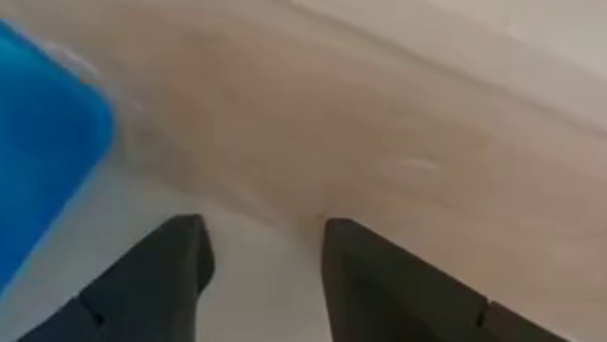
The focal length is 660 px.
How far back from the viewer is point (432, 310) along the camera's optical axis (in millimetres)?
76

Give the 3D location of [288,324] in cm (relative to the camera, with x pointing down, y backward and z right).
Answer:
(2.6, -11.5, -0.3)

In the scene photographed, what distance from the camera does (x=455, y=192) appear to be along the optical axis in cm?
11.7

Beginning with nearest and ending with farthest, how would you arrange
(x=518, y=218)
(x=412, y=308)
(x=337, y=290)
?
(x=412, y=308), (x=337, y=290), (x=518, y=218)

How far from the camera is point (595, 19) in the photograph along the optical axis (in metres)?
0.116

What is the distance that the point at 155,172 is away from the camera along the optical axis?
0.105m

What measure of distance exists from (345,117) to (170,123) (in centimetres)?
2.9

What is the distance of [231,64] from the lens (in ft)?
0.342

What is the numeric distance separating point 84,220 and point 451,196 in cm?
6.1

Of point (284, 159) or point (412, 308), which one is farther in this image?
point (284, 159)

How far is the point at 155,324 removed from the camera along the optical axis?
6.9 cm

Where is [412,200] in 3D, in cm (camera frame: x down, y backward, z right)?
(0.5, -11.5, 1.7)

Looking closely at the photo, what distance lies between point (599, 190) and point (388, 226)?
0.123ft

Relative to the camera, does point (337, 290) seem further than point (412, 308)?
Yes

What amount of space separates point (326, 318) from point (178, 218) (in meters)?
0.032

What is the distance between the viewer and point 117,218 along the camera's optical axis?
0.344ft

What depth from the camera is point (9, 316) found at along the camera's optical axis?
9.7 cm

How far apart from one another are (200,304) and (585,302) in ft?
0.221

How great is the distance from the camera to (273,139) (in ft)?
0.355

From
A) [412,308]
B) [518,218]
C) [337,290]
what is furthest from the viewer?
[518,218]

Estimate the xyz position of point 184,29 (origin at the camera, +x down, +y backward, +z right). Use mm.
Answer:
(-22, -102, -19)

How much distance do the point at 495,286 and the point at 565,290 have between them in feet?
0.041

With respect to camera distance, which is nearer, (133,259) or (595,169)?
(133,259)
